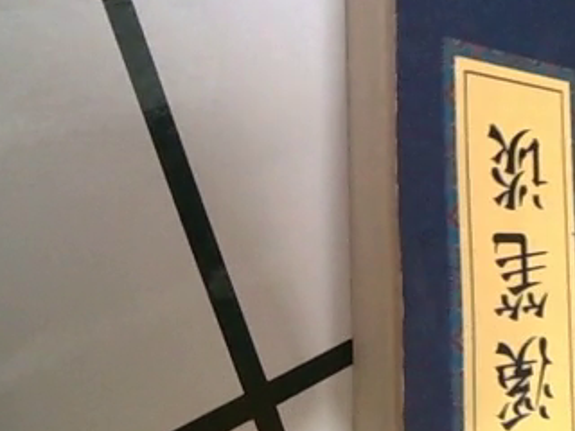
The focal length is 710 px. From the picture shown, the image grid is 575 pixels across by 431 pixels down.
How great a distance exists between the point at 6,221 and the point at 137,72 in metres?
0.03

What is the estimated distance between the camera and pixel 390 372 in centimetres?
10.6

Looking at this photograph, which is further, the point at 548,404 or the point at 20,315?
the point at 548,404

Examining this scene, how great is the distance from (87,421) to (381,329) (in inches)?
1.69

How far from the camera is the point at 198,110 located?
10.4 cm

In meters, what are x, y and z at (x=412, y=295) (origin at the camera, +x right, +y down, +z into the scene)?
(0.019, 0.012, 0.107)

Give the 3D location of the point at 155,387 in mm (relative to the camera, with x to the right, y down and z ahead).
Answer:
(-17, 23, 99)

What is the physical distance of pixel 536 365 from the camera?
0.12 m

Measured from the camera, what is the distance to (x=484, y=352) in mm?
113

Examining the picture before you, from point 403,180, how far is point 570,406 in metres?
0.05

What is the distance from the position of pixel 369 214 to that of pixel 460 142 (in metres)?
0.02

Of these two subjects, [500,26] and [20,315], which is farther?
[500,26]

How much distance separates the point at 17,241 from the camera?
93 millimetres

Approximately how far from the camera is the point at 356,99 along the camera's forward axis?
0.12m

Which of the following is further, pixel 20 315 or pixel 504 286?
pixel 504 286

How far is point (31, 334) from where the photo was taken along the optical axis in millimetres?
92

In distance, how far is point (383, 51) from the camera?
0.11 m

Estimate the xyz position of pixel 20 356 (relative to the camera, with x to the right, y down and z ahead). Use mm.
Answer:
(-32, 17, 92)

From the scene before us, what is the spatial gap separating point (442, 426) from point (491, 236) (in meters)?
0.03

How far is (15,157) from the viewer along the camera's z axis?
0.09 m

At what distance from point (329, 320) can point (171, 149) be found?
3.5 cm
